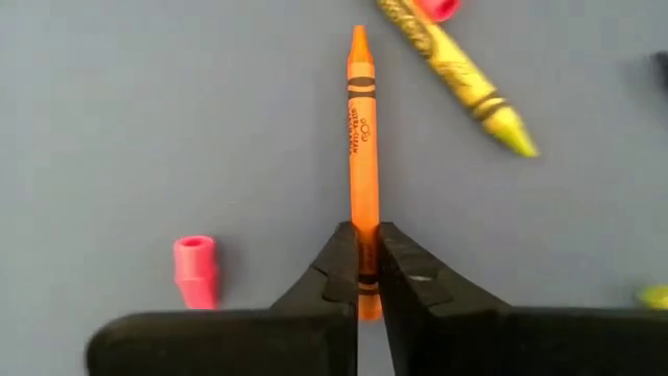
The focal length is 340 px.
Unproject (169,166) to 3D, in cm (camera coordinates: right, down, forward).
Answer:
(-5.3, -0.6, 11.1)

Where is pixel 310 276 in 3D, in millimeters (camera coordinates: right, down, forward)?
(-5, 19, 71)

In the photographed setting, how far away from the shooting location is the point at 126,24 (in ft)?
0.369

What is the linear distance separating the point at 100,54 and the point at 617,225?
172 millimetres

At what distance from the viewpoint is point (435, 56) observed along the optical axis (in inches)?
3.79

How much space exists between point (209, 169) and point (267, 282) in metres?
0.041

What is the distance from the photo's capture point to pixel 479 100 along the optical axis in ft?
0.317

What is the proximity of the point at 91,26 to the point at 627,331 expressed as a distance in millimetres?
153

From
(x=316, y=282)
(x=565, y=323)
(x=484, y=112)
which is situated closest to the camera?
(x=565, y=323)

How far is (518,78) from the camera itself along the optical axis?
101mm

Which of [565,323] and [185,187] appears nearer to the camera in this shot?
[565,323]

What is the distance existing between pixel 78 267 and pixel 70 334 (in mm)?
23

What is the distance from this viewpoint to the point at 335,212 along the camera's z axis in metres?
0.106

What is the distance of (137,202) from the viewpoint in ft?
0.367

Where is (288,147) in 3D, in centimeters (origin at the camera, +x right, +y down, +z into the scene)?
(-1.4, -1.2, 10.7)

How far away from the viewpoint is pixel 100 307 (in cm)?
11.3

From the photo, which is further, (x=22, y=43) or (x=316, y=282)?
(x=22, y=43)

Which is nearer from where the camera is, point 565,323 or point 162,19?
point 565,323

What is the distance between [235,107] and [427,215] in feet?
0.228

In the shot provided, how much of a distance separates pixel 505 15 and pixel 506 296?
85 mm

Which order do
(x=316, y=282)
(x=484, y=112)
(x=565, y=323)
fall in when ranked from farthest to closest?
(x=484, y=112) → (x=316, y=282) → (x=565, y=323)

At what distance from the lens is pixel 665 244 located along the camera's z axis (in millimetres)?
98

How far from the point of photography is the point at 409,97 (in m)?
0.104
